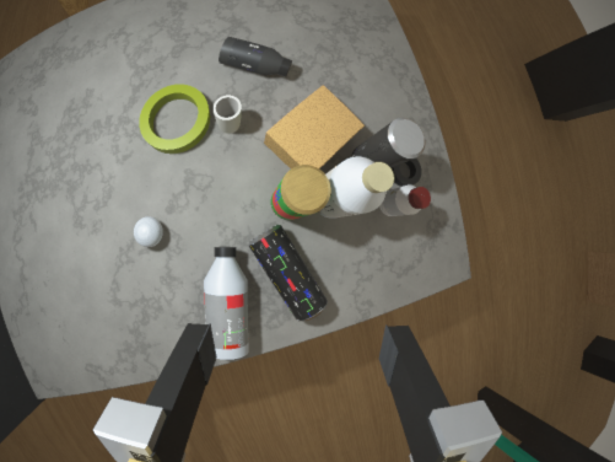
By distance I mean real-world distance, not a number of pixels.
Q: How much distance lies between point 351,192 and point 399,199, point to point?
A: Roughly 12 centimetres.
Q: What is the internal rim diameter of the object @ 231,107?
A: Roughly 3 centimetres.
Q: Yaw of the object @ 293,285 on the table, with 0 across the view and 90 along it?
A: Roughly 58 degrees.
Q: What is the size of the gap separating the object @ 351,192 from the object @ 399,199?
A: Roughly 5 centimetres.
